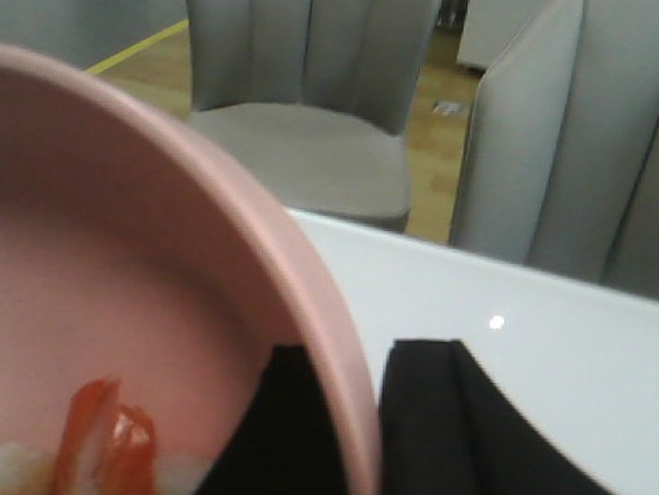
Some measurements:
The depth of the surface at (4,223) is fifteen centimetres.
The camera sees the surface at (466,341) at a depth of forty-seven centimetres.
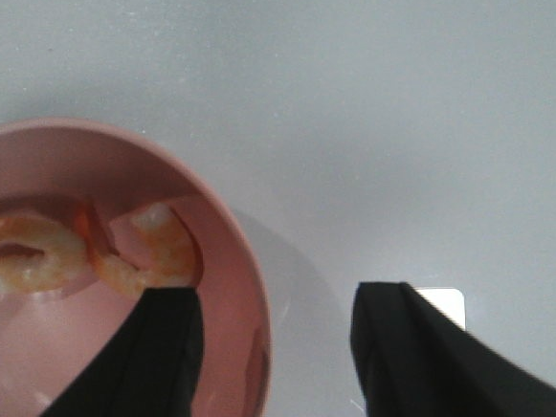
The depth of the surface at (154,249) is eighteen centimetres.
The camera sees the surface at (288,362) at a depth of twenty centimetres.
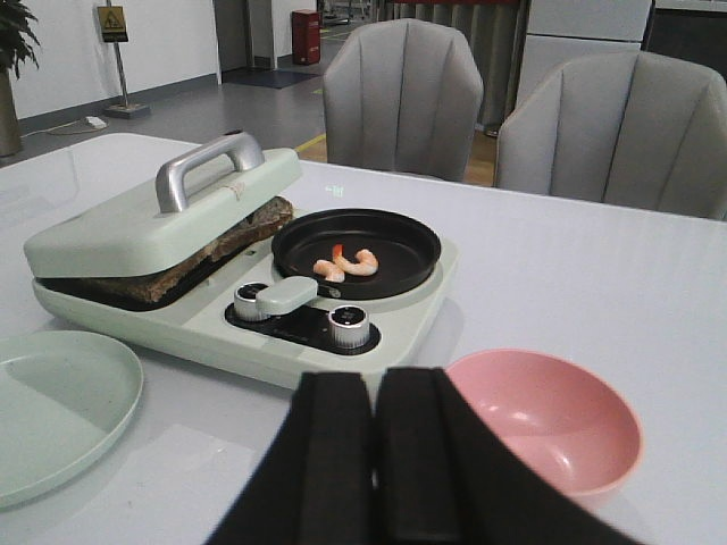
The depth of the surface at (277,224) is sixty centimetres.
The camera sees the surface at (611,90) at a depth of one hundred twenty-three centimetres.
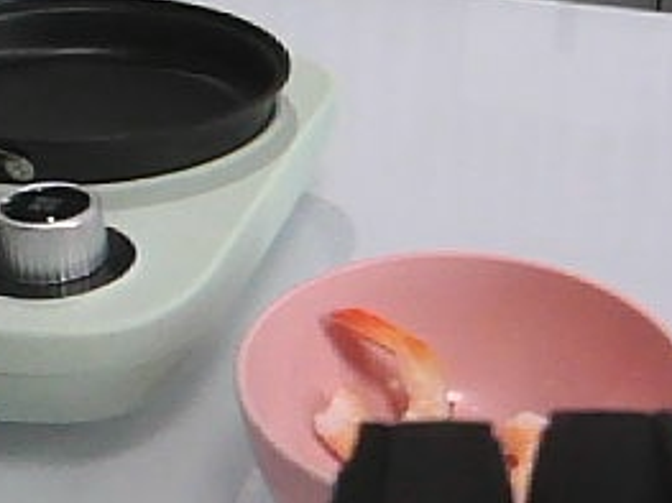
The depth of the surface at (632,197) is sixty centimetres.
The camera sees the surface at (116,389) at a depth of thirty-nine centimetres.
